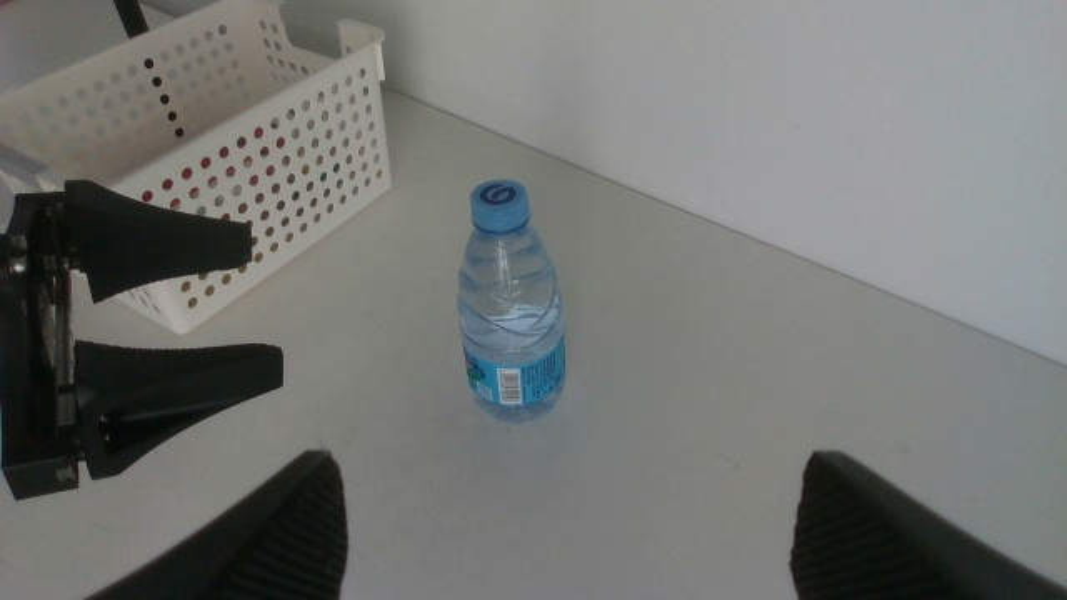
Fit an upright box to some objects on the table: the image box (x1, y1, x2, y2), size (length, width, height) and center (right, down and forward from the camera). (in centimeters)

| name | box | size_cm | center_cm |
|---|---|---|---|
| clear plastic water bottle | [457, 180, 565, 422] | [5.9, 4.0, 16.2] | [-1.4, 1.3, 44.9] |

